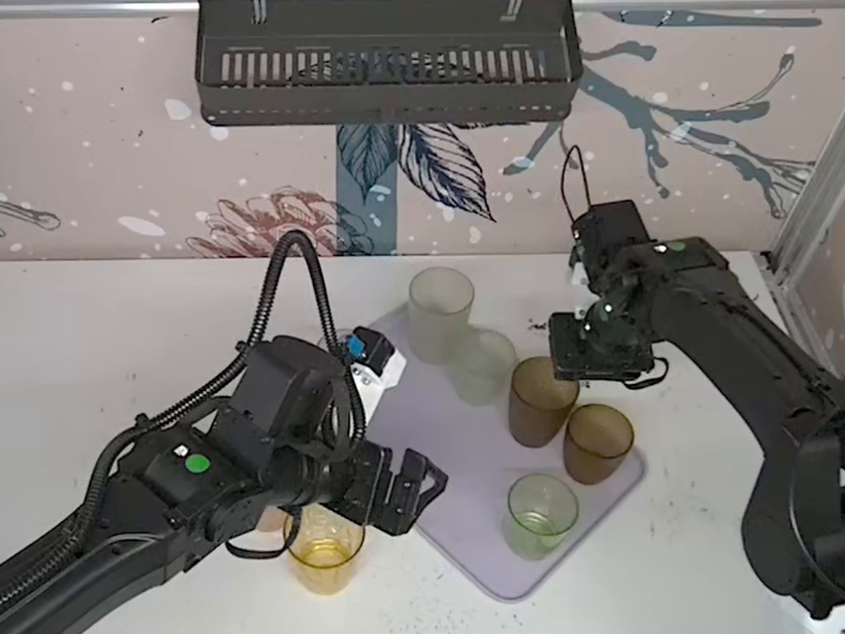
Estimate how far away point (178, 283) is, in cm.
123.8
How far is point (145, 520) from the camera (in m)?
0.518
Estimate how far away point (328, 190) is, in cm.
119.0
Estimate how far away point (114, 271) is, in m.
1.229
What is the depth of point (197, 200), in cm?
119.8
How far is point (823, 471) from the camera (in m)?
0.543
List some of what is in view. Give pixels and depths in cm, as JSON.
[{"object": "bright green glass", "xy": [542, 511], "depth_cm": 95.8}, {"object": "pale green small glass", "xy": [484, 362], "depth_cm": 107.6}, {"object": "pale green tall glass", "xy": [442, 298], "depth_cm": 105.5}, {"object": "brown textured glass", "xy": [599, 436], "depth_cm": 99.6}]
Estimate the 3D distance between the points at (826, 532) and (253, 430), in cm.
37.8
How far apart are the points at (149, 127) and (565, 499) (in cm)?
67.9
